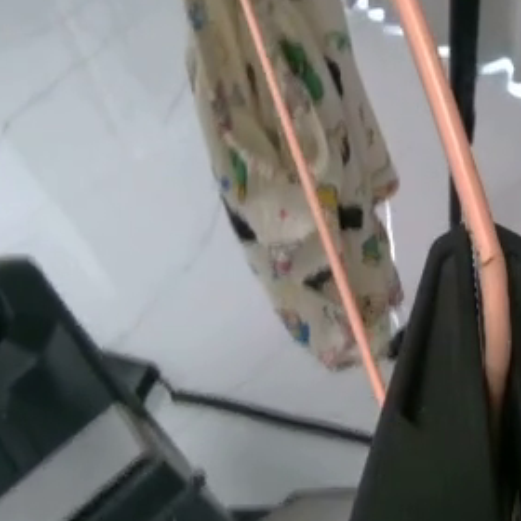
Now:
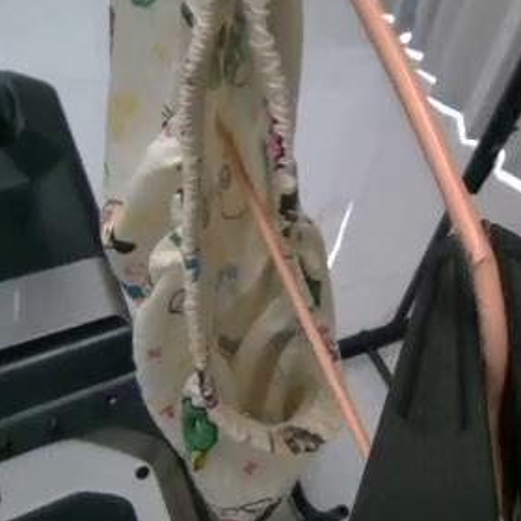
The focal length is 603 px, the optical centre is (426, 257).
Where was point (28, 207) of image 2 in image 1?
[47, 378]
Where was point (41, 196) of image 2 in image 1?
[53, 363]
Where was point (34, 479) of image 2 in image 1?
out of view
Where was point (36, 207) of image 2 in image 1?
[52, 378]
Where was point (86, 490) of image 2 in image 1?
out of view
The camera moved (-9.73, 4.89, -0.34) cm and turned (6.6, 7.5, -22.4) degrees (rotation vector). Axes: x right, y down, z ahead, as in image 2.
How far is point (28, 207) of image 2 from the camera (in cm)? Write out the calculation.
Match in image 1: (47, 378)
Lens distortion: too large to triangulate
Estimated depth ~ 41.2 cm
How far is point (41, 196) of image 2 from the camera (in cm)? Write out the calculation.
Match in image 1: (53, 363)
Lens distortion: too large to triangulate
Estimated depth ~ 42.0 cm
